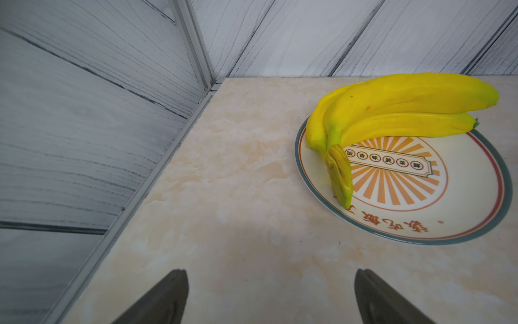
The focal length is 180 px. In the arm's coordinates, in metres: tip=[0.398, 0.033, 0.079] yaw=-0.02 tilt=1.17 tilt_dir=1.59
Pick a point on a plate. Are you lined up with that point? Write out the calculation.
Plate: pixel (462, 219)
Where the gripper would land if it went straight down: (271, 292)
Error right in the image ≈ 0.166 m
Error up in the image ≈ 0.045 m
Image right, in the arm's axes = (cos(yaw), sin(yaw)) = (cos(-0.02), sin(-0.02)) = (1.000, -0.020)
Image up, in the arm's axes = (-sin(yaw), cos(yaw)) = (0.020, 1.000)
Move = error right · image right + error up · image up = 0.166 · (1.000, -0.020) + 0.045 · (0.020, 1.000) = (0.167, 0.042) m
New position = tip + move = (0.398, 0.033) + (0.167, 0.042) = (0.565, 0.075) m
Distance to move = √(0.167² + 0.042²) = 0.172 m
Lined up (within 0.02 m)? 0.172 ≥ 0.02, so no
